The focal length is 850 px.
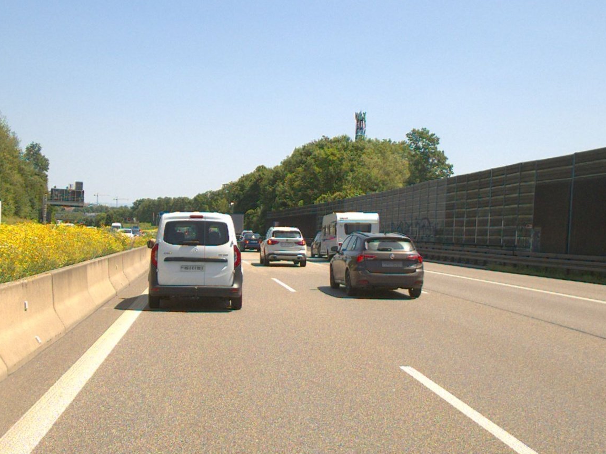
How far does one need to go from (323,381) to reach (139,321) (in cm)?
587

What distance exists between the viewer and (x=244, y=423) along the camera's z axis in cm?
674

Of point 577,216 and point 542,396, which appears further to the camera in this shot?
point 577,216

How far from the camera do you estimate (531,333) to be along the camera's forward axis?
44.2ft

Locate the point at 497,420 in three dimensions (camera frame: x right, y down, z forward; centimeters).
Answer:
(160, 153, 721)

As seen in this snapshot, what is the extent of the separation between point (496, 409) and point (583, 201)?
98.5 feet

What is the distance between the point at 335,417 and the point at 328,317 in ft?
26.9

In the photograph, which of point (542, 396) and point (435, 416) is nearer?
point (435, 416)

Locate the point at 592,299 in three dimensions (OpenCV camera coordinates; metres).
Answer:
(6.95, 1.67, 21.15)

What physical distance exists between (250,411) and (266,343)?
4.19 m

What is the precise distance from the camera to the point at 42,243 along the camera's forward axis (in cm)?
1383

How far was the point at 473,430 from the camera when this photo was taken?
6824 mm

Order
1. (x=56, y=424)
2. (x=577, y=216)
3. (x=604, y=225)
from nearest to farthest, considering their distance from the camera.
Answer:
(x=56, y=424)
(x=604, y=225)
(x=577, y=216)

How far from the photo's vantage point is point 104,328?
503 inches

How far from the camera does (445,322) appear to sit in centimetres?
1482

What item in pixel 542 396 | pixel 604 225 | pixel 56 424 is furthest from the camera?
pixel 604 225

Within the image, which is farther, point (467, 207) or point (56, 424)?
point (467, 207)

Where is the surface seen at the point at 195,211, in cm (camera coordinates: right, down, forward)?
(-199, -27, 1567)

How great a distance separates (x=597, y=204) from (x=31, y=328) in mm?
28868

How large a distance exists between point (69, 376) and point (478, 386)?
415cm

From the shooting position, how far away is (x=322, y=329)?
1326 cm

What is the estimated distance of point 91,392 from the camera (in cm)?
780

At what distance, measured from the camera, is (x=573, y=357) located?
36.2 ft
